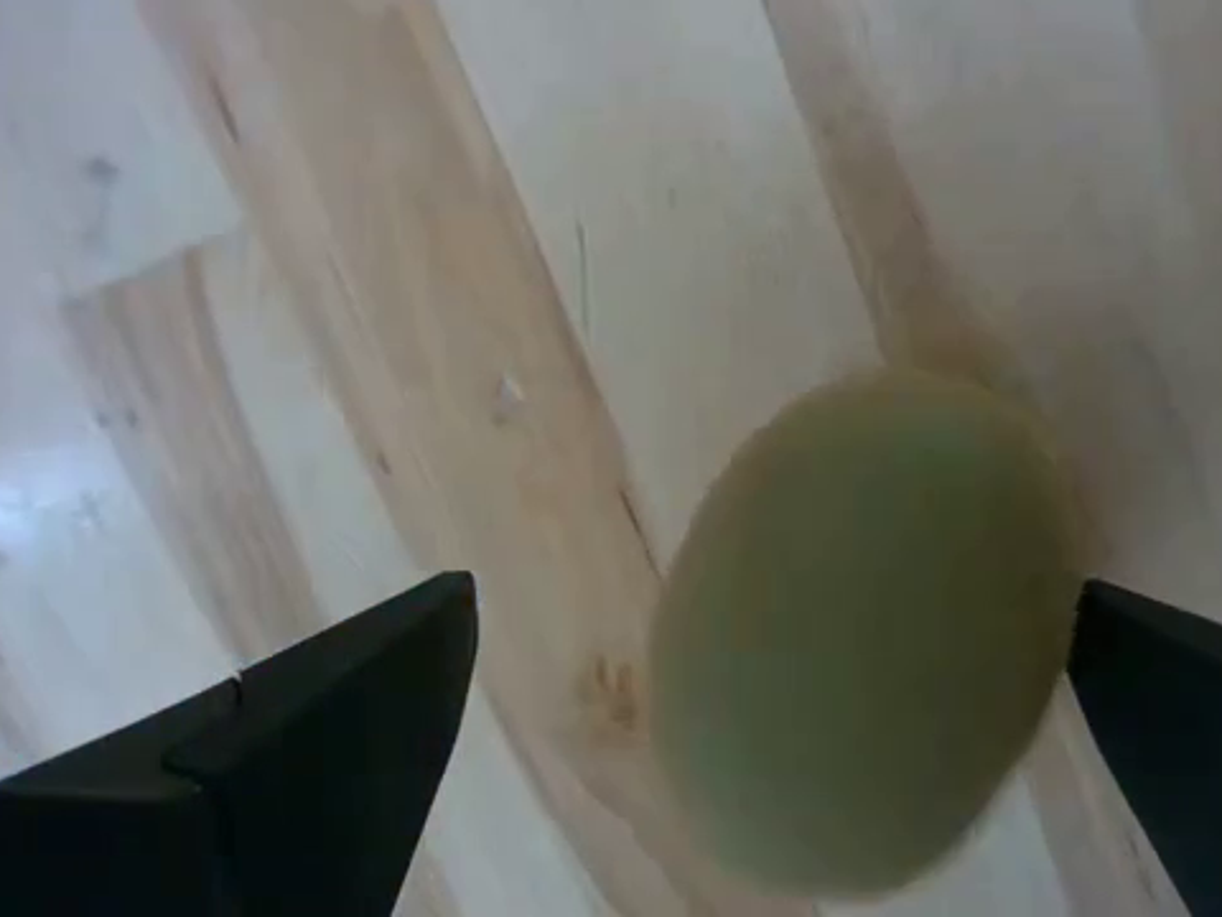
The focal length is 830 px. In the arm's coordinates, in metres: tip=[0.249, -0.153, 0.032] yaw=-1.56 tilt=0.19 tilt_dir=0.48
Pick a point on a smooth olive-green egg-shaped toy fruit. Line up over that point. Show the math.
Smooth olive-green egg-shaped toy fruit: at (864, 625)
Where the gripper would land: (773, 610)
Gap right in the picture: about 0.011 m
Gap up in the picture: about 0.002 m
Picture right, in the arm's axes = (cos(yaw), sin(yaw)) = (cos(-1.56), sin(-1.56)) = (0.011, -1.000)
Picture up, in the arm's axes = (-sin(yaw), cos(yaw)) = (1.000, 0.011)
Move = gap right * picture right + gap up * picture up = 0.011 * (0.011, -1.000) + 0.002 * (1.000, 0.011) = (0.002, -0.011) m
Target = tip + move = (0.249, -0.153) + (0.002, -0.011) = (0.251, -0.164) m
Length of the move = sqrt(0.002^2 + (-0.011)^2) = 0.011 m
Lined up to begin with (within 0.02 m)? 0.011 < 0.02, so yes
